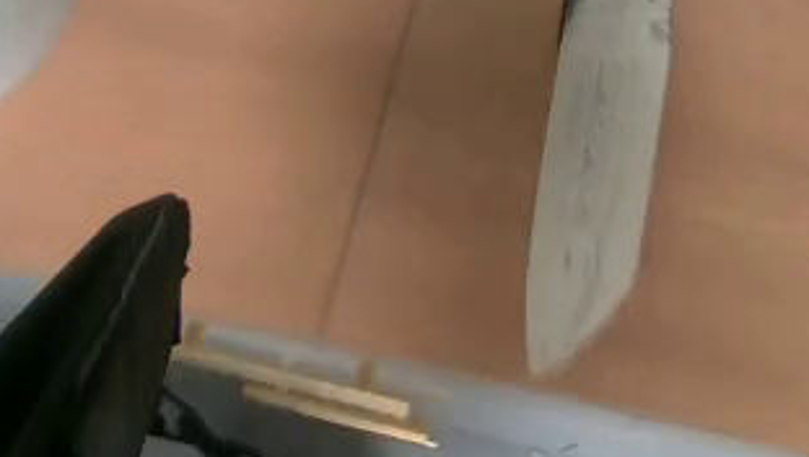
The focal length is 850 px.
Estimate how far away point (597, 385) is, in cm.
29.9
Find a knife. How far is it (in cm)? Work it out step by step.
Location: (618, 3)
Edge pixels: (557, 67), (665, 84)
Span in pixels = √((665 − 557)² + (84 − 67)²) = 109 px
True span ≈ 4.1 cm
Distance from the camera = focal length × true span ÷ span in pixels = 850 × 4.1 ÷ 109 = 32.0 cm
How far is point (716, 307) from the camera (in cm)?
30.7
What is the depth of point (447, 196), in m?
0.320
